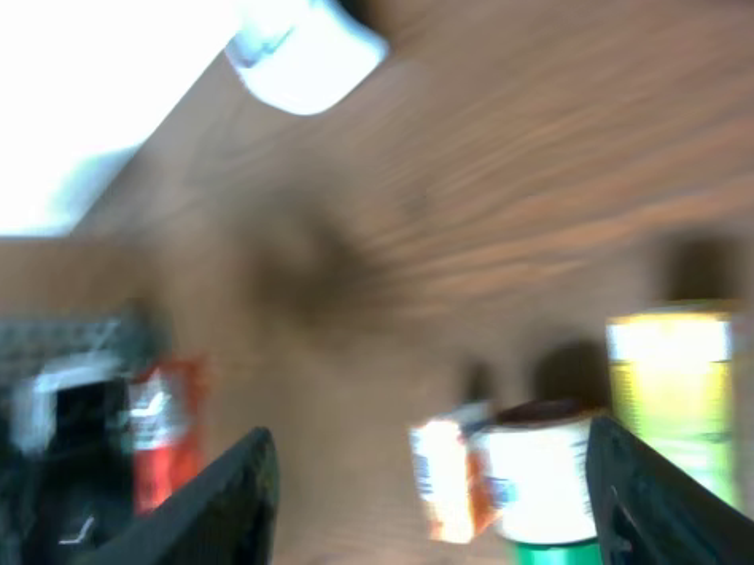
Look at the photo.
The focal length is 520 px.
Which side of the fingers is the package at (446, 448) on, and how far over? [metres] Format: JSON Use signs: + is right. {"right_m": 0.014}
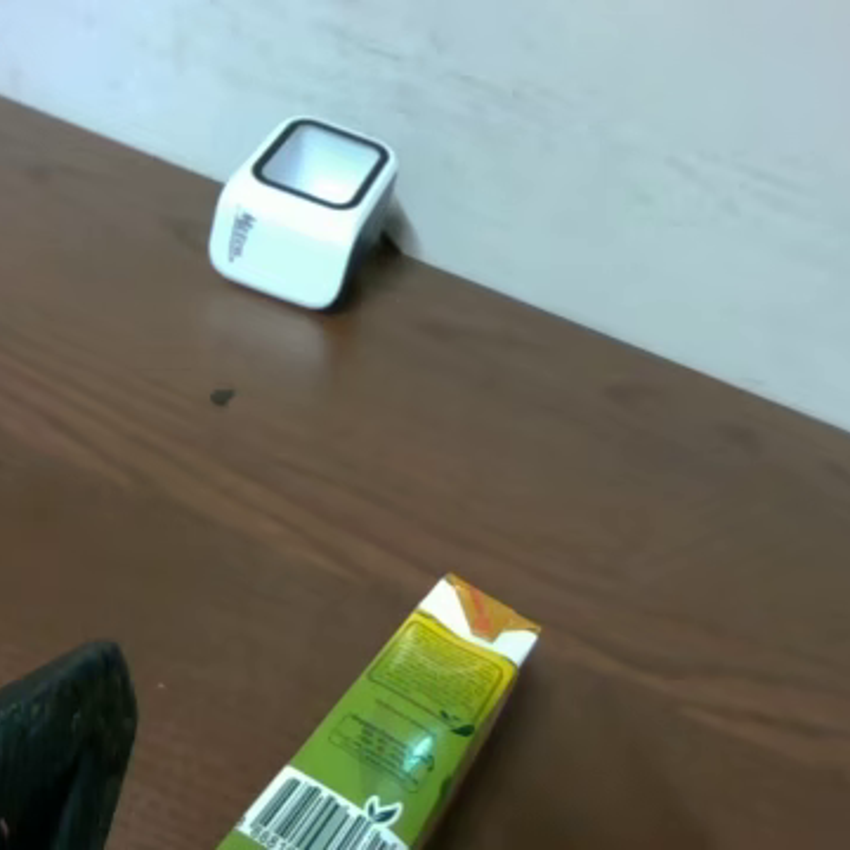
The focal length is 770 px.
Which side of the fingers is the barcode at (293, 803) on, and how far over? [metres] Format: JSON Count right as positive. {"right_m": -0.051}
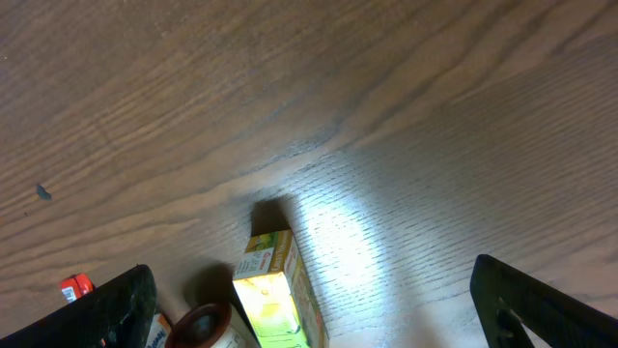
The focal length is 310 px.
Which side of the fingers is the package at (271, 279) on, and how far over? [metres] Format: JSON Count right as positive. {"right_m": -0.024}
